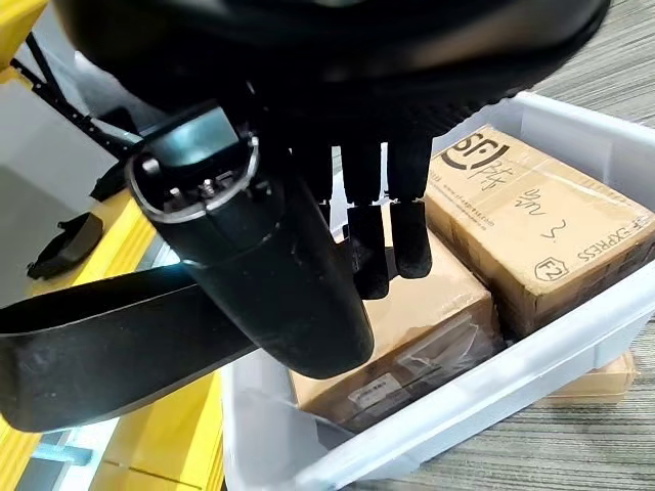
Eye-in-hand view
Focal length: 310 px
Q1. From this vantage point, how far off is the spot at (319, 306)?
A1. Somewhere near 79 millimetres.

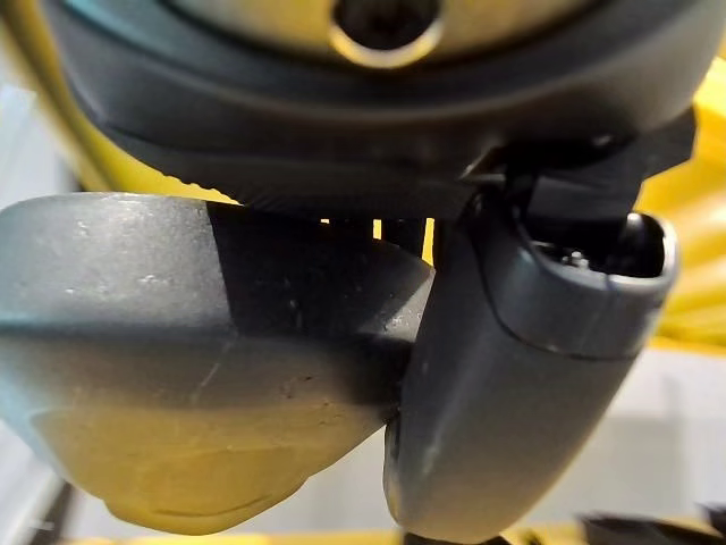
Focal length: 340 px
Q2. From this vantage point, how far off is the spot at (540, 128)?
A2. Somewhere near 52 millimetres.

